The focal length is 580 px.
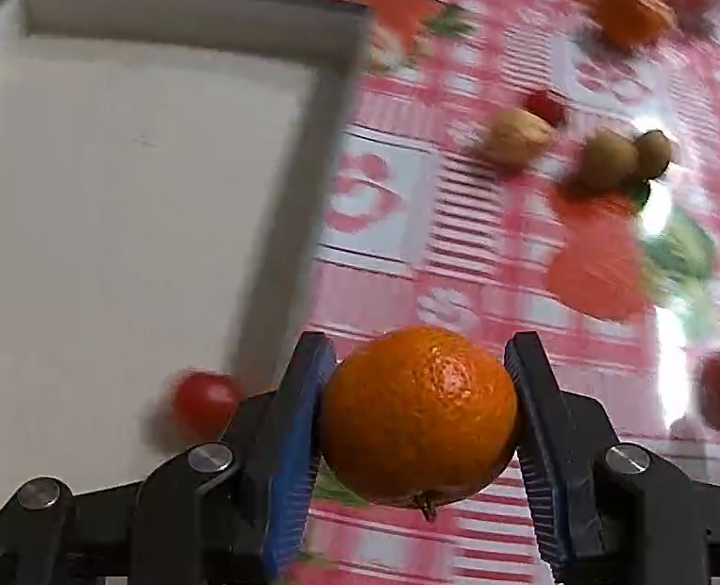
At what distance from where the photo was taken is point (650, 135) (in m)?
0.236

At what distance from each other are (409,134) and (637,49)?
17.7 cm

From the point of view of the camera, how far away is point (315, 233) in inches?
8.03

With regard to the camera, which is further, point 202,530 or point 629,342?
point 629,342

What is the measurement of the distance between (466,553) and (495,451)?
0.087m

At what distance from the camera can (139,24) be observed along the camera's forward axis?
0.268 metres

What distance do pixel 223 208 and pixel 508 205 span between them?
0.384 feet

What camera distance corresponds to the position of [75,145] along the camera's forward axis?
9.19 inches

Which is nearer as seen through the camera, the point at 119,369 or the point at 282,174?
the point at 119,369

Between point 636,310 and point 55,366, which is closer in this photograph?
point 55,366

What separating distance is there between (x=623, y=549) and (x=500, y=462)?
0.032m

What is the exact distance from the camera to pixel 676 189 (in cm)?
24.9

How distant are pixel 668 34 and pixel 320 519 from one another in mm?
364

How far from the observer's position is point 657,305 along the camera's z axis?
21.4cm

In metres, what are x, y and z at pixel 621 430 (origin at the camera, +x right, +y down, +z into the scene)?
(0.090, 0.051, 0.187)

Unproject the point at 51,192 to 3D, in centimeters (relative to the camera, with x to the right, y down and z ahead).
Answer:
(-13.1, -3.7, 21.9)

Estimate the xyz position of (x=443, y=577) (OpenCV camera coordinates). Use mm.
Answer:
(23, 87, 161)

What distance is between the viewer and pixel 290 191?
0.229m

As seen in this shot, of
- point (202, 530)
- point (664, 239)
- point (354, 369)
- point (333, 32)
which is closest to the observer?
point (202, 530)

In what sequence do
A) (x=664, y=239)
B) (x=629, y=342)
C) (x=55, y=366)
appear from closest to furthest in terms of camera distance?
(x=55, y=366) → (x=629, y=342) → (x=664, y=239)

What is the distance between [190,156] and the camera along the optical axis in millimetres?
235

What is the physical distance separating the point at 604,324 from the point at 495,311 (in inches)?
1.71

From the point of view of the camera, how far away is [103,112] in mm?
245
